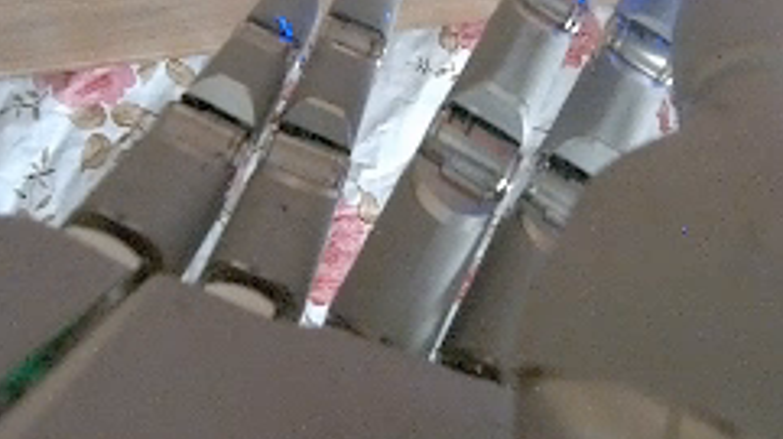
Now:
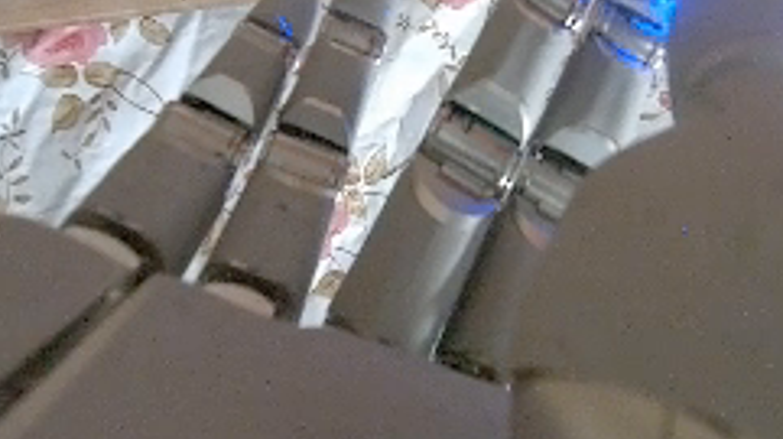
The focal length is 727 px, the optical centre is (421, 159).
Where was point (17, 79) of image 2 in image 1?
[48, 119]
